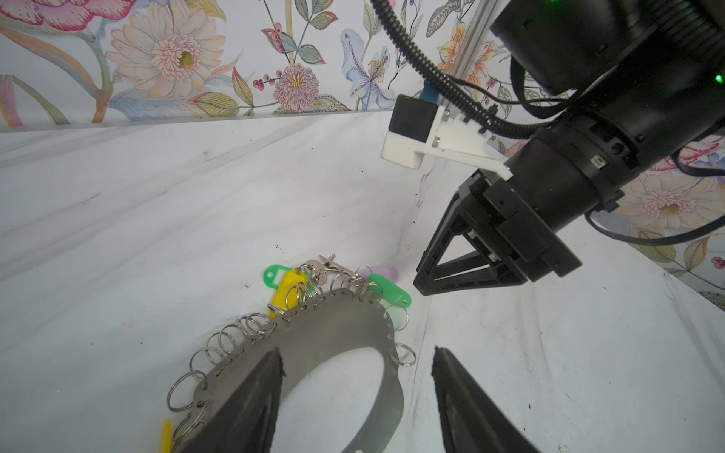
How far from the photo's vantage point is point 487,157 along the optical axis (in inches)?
7.00

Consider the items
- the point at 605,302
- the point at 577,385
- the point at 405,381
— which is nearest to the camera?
the point at 405,381

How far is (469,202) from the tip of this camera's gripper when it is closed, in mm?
123

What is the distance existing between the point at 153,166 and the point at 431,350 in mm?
361

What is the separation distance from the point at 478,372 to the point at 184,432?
234 millimetres

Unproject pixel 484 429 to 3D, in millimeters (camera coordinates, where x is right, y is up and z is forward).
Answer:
(30, -46, 60)

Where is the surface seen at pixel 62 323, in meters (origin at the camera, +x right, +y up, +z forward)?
(-0.211, -0.069, 0.180)

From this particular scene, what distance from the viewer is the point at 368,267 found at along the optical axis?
283mm

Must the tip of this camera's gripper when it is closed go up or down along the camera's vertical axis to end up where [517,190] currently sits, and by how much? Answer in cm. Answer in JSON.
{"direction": "up", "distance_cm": 6.9}

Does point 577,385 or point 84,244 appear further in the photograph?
point 577,385

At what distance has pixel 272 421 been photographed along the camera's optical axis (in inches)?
3.33

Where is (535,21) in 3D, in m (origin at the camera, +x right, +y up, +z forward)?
(0.096, 0.100, 0.137)

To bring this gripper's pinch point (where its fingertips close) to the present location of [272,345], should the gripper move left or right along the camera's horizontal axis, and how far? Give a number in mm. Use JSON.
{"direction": "left", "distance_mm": 69}

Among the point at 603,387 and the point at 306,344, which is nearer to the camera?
the point at 306,344

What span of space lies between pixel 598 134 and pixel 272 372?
20.3 centimetres

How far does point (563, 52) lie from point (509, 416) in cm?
25.4

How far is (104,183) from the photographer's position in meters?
0.268

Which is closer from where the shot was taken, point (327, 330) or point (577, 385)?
point (327, 330)

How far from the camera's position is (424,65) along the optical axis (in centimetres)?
15.9

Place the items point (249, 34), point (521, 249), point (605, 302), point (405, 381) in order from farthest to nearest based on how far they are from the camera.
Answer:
point (249, 34) > point (605, 302) > point (405, 381) > point (521, 249)

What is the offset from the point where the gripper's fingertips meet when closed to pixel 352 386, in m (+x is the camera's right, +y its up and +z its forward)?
(-0.004, -0.072, 0.107)

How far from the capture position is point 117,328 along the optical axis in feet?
0.613

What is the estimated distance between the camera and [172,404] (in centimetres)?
16.7

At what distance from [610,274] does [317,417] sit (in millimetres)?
473

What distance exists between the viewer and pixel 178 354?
186 millimetres

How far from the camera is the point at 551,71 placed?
146 mm

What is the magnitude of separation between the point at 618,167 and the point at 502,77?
24.75 inches
